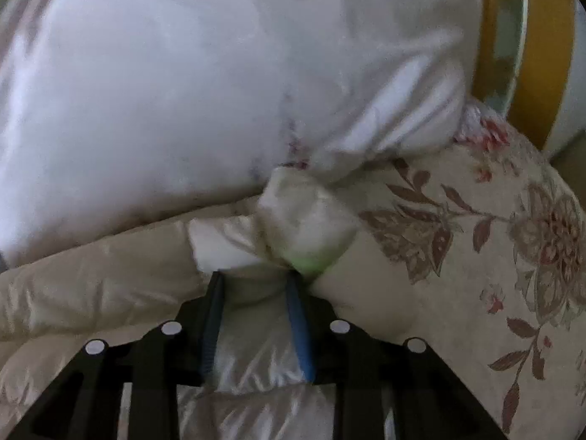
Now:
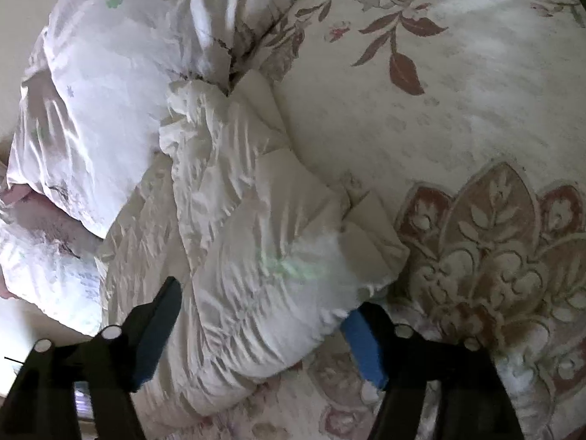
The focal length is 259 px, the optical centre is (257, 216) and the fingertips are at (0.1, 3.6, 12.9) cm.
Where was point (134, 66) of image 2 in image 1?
[251, 51]
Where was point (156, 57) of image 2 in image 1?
[299, 83]
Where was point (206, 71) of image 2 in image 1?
[320, 162]
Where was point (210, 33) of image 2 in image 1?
[380, 126]
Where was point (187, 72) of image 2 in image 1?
[305, 145]
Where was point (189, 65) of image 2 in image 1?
[317, 139]
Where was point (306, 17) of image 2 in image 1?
[457, 211]
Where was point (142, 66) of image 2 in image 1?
[264, 70]
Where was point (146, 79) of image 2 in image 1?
[243, 97]
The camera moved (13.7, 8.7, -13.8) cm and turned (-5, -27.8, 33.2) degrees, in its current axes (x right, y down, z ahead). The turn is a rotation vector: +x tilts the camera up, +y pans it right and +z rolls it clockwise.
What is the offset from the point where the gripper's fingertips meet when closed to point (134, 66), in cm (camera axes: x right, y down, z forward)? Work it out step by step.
In image 1: (251, 51)
Lens distortion: too large to triangulate
Estimated depth ≈ 22.9 cm
Right of the camera ≈ -13.8 cm
Down from the camera ≈ -16.7 cm
From the fingertips = (right, down, depth) − fingertips = (-13.8, -16.7, 22.9) − (0.1, 3.6, 12.9) = (-13.9, -20.3, 10.0) cm
If I closed now, would that point be between the fingertips? no
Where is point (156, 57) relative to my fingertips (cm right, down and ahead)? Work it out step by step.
In image 1: (299, 83)
Lens distortion: too large to triangulate
Estimated depth ≈ 23.0 cm
Right of the camera ≈ -11.1 cm
Down from the camera ≈ -17.5 cm
From the fingertips = (right, down, depth) − fingertips = (-11.1, -17.5, 23.0) − (0.1, 3.6, 12.9) = (-11.2, -21.1, 10.1) cm
If I closed now, would that point be between the fingertips? no
